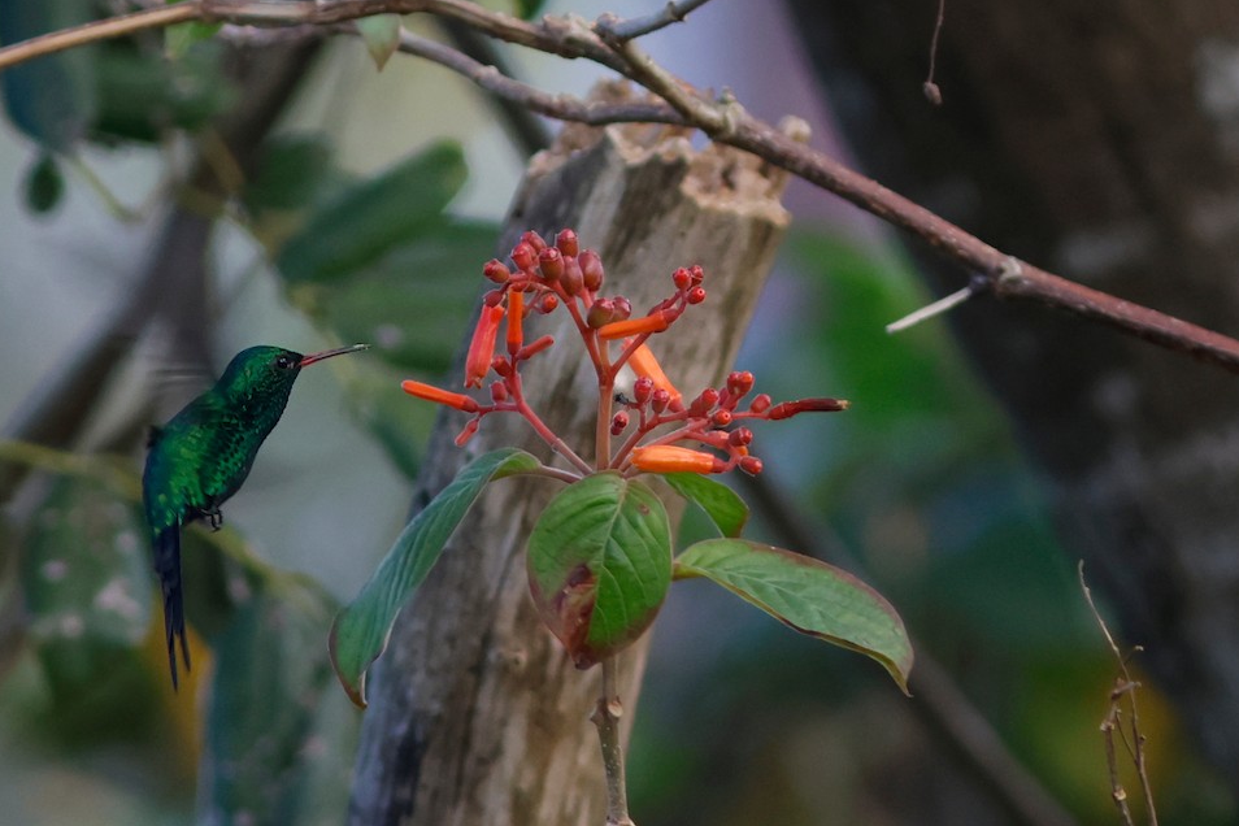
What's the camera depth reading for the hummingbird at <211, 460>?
42.1 cm.
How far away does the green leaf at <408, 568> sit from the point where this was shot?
37.4 cm.
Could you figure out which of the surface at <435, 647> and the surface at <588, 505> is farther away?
The surface at <435, 647>.
